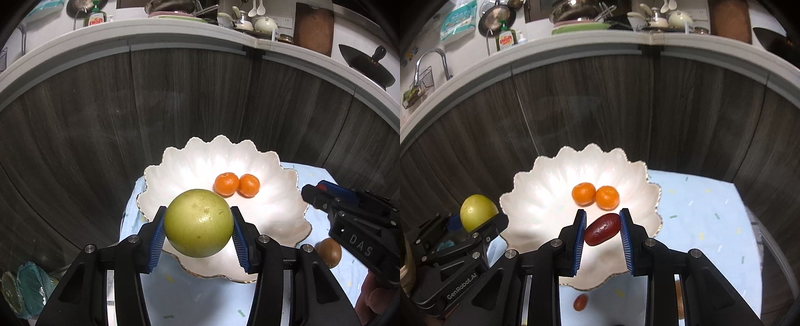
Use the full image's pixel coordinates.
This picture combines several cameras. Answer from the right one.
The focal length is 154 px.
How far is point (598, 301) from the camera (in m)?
0.172
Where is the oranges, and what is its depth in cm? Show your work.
Position in the image: (583, 194)
Opposite edges: (572, 198), (595, 190)
Size in pixels = sqrt((595 - 572)^2 + (198 - 190)^2) = 24 px
Real size ≈ 4.6 cm
Distance = focal length * real size / size in pixels = 154 * 4.6 / 24 = 29.5 cm
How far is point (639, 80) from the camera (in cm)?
44.2
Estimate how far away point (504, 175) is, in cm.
43.7
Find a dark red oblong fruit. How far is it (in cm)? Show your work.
Position in the image: (602, 229)
Opposite edges: (597, 218), (608, 240)
Size in pixels = sqrt((608 - 597)^2 + (240 - 218)^2) = 25 px
Real size ≈ 1.7 cm
Distance = focal length * real size / size in pixels = 154 * 1.7 / 25 = 10.5 cm
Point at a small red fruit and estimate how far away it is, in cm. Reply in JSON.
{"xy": [581, 302], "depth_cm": 16.4}
